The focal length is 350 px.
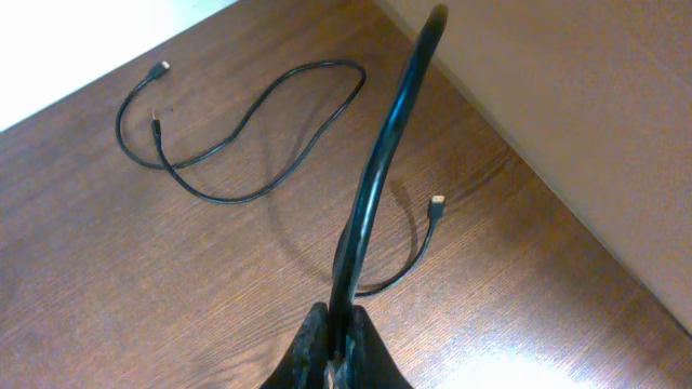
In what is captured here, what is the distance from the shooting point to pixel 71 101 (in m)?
0.459

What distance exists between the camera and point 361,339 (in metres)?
0.071

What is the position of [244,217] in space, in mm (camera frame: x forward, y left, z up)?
(409, 114, -28)

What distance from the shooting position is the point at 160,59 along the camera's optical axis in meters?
0.476

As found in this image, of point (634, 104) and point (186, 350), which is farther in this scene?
point (186, 350)

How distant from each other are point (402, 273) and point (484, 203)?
128 millimetres

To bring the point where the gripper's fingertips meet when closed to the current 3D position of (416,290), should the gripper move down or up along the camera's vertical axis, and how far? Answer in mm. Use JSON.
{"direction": "down", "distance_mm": 71}

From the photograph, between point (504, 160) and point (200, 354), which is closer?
point (200, 354)

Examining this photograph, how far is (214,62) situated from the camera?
1.554 ft

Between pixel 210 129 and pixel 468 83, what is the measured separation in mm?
332

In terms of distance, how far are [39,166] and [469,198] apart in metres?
0.529

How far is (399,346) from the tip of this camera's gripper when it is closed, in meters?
0.305

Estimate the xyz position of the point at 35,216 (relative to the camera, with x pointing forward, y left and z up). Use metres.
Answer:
(0.414, 0.366, -0.028)

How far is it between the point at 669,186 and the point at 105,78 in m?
0.640

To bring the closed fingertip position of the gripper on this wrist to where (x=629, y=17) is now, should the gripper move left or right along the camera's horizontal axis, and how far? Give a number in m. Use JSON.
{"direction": "right", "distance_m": 0.208}

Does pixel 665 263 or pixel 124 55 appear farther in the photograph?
pixel 124 55

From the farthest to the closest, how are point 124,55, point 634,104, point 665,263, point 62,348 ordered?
1. point 124,55
2. point 62,348
3. point 665,263
4. point 634,104

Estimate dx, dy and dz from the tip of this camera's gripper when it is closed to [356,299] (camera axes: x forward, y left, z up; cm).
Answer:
(28.6, -1.5, -8.1)

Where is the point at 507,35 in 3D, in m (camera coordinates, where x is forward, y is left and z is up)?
(0.351, -0.166, 0.160)

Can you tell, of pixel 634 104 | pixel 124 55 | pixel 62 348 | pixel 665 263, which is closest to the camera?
pixel 634 104

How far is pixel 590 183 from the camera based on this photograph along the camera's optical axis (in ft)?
1.191

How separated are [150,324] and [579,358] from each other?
454mm

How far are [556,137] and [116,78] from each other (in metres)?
0.549

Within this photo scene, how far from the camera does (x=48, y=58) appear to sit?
1.352ft

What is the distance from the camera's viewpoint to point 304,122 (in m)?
0.444

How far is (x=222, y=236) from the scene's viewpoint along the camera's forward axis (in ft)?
1.323

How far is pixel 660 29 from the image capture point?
0.241 m
